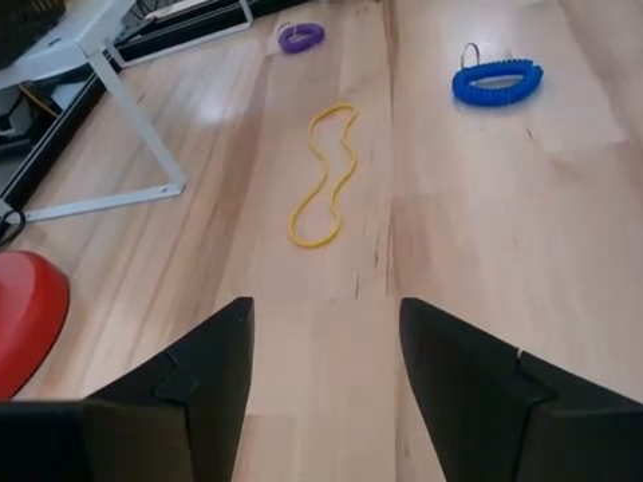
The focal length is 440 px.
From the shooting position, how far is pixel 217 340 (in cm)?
7.9

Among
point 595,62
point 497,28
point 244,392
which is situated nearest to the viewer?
point 244,392

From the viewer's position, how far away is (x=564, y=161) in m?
0.263

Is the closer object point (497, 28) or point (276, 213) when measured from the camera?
point (276, 213)

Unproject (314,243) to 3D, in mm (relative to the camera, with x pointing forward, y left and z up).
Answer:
(278, 5, -1)

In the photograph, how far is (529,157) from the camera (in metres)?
0.273

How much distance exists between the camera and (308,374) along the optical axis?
0.731 ft

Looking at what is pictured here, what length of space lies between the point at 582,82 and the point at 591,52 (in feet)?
0.114

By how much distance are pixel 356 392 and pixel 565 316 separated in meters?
0.102

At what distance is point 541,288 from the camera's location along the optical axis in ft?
0.711

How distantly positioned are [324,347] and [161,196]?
0.707 ft

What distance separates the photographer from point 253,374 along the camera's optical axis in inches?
9.12

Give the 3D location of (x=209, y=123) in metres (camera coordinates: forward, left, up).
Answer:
(0.423, 0.111, 0.116)

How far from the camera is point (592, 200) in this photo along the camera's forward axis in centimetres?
24.1

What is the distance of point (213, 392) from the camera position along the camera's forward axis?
0.228ft

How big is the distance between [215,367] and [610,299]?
0.654 ft

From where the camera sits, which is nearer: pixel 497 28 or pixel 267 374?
pixel 267 374
